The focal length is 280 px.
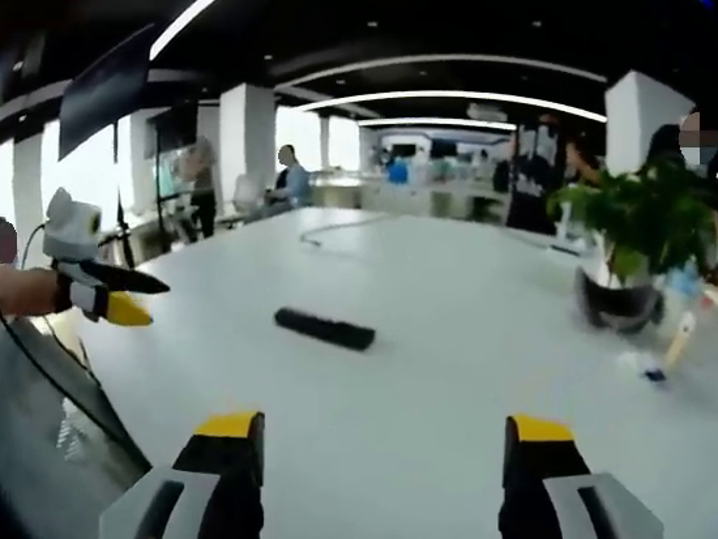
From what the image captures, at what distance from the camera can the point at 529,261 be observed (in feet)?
2.042

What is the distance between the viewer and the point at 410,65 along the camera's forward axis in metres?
3.100

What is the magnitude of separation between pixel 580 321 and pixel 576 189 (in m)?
0.288

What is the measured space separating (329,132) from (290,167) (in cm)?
355.4

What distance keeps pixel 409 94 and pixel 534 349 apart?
5.156 m

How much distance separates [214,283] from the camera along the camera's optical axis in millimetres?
524

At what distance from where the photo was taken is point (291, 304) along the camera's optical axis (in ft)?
1.449

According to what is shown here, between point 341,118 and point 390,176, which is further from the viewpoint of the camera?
point 341,118

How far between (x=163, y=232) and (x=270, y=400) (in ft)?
6.633

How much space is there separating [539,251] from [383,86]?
460.9 centimetres

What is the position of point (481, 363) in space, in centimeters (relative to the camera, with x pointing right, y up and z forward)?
(14.4, -11.1, 29.2)

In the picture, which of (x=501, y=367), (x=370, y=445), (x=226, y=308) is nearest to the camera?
(x=370, y=445)

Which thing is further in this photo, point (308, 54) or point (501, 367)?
point (308, 54)

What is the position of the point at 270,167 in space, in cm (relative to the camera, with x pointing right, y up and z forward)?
(-141.4, 162.0, 404.4)

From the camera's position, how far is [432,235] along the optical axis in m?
0.838

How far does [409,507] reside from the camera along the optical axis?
144 millimetres

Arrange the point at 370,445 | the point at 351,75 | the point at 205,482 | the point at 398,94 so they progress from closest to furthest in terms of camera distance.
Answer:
the point at 205,482, the point at 370,445, the point at 351,75, the point at 398,94

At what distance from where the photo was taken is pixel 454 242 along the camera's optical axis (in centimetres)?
77.6

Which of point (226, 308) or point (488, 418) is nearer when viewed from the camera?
point (488, 418)

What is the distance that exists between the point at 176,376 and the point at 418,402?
0.286m

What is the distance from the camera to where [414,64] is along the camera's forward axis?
3036 millimetres

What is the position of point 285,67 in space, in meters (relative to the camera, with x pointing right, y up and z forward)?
(-1.074, 2.800, 2.983)

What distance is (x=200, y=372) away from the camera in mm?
281
